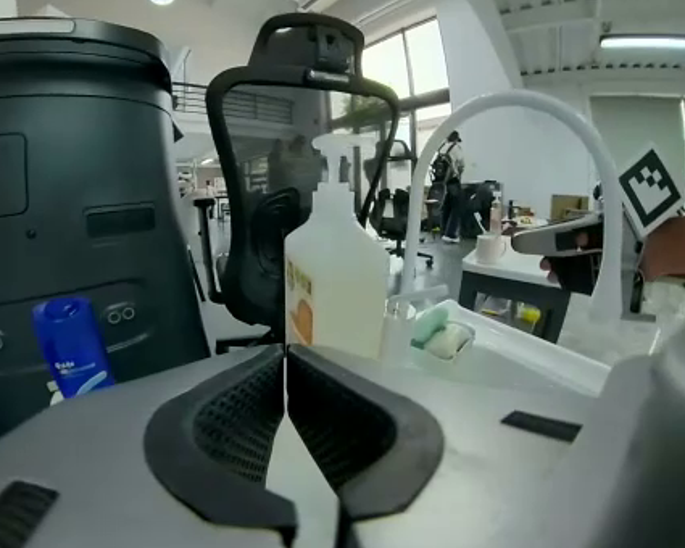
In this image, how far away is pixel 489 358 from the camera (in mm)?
397

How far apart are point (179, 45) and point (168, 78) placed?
6.18 m

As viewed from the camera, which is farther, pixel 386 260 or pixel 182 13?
pixel 182 13

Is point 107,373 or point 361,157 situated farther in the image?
point 361,157

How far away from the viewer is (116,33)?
0.15 m

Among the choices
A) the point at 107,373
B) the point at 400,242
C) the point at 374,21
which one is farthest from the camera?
the point at 374,21

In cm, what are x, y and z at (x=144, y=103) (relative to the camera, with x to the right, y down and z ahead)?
(-33.6, -29.2, 26.7)

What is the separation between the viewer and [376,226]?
2.35m

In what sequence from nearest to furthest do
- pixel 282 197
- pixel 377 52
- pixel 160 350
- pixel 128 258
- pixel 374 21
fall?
1. pixel 128 258
2. pixel 160 350
3. pixel 282 197
4. pixel 374 21
5. pixel 377 52

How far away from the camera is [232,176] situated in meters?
0.50

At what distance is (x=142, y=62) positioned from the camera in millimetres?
221

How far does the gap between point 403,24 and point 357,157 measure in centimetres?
632.1

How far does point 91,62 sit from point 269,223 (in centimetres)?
52.3

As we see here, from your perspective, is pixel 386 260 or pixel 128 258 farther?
pixel 128 258

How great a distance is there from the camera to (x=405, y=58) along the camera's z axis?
4382 millimetres

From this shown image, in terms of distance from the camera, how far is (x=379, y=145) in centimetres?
64.7

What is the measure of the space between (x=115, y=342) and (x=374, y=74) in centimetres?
695.5

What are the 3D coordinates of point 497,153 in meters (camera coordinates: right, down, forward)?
(2.824, -1.956, 3.798)

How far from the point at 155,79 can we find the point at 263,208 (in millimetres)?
386

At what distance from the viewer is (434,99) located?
4452 mm

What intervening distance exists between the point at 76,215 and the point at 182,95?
20.494 feet

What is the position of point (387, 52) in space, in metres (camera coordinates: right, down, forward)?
(1.396, -5.193, 4.520)

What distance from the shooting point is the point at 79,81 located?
0.16 metres
